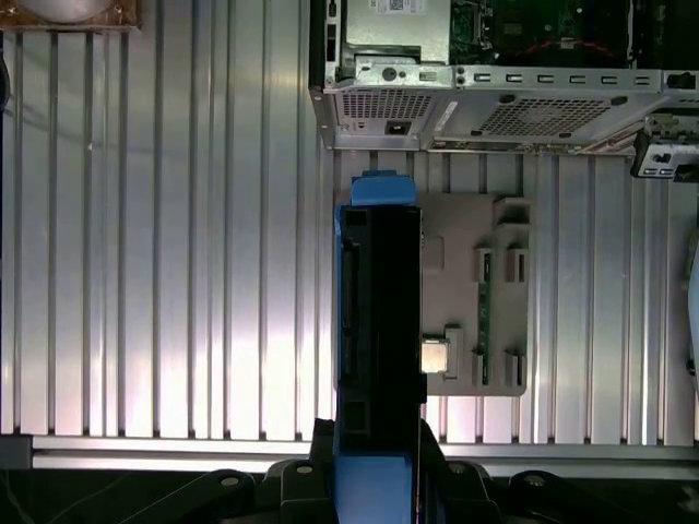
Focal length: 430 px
Question: Work out how far the grey fixture plate at (482, 295) is from the slatted metal table at (165, 273). Answer in m.
Answer: 0.345 m.

Question: How far is the grey fixture plate at (482, 295) from me, looking through this camera in m?
Answer: 0.456 m.

Question: The slatted metal table at (165, 273) — depth in m?
Answer: 0.476 m.

Question: What is the distance between the camera and the small chip at (435, 355) in m?
Answer: 0.452 m.

Question: Quick one: depth of pixel (570, 147) in m?
Answer: 0.435 m.

Question: From where this photo was taken, how far away is pixel (153, 487) in m?
Answer: 0.485 m.

Question: Depth estimate for pixel (665, 159), please. Answer in m.
Answer: 0.337 m.

